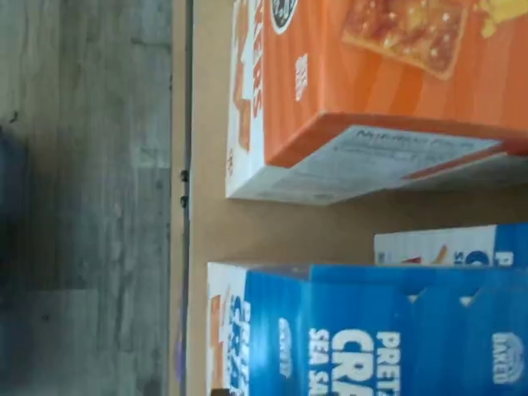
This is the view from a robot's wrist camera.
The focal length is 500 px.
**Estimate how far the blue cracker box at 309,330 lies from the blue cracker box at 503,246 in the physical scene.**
13.7 centimetres

